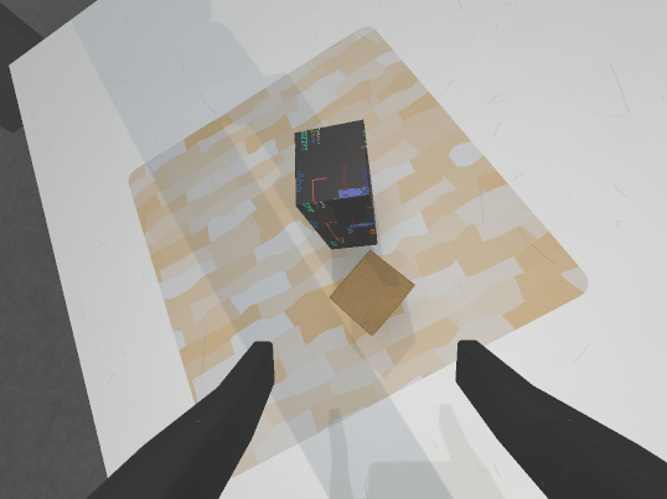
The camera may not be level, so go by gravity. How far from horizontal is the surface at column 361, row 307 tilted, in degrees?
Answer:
0
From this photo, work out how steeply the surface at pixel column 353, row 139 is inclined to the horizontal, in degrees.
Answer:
0
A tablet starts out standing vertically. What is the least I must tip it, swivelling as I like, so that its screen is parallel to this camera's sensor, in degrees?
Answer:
71
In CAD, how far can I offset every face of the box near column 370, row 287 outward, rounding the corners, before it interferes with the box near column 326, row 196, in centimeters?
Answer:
3
